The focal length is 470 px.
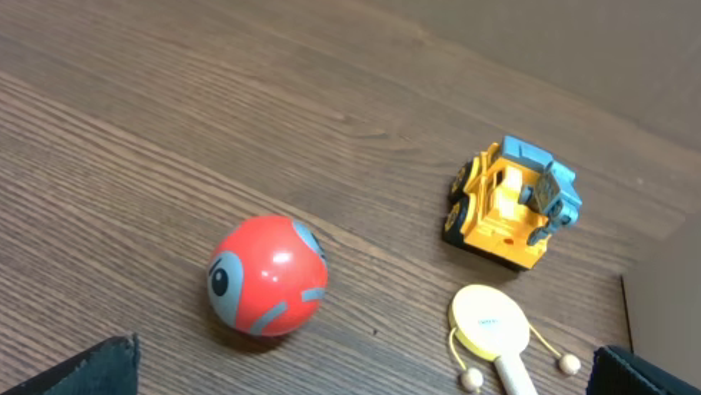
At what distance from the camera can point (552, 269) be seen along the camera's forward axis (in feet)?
1.118

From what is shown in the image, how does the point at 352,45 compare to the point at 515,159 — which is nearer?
the point at 515,159

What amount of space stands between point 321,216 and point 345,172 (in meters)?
0.052

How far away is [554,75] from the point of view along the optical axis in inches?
22.03

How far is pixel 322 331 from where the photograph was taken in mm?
256

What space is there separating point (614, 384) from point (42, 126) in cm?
33.6

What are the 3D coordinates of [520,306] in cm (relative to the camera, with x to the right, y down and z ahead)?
(11.4, 7.3, 30.7)

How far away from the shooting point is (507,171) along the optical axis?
29.8 centimetres

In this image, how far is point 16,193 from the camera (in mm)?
262

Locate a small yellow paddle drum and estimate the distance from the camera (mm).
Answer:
[492, 328], 276 mm

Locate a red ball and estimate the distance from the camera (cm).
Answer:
(266, 275), 20.8 cm

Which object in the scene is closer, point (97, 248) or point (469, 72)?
point (97, 248)

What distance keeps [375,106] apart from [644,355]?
28.4 centimetres

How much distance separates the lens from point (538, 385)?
270 millimetres

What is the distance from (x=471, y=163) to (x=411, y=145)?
6.4cm

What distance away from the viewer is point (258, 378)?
0.752ft

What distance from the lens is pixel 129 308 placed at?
0.774 ft

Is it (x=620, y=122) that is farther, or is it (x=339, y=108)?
(x=620, y=122)

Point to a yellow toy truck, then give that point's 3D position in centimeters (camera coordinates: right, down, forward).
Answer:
(508, 203), at (10.0, 0.4, 28.8)

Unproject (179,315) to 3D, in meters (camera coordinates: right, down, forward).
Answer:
(-0.087, 0.060, 0.241)
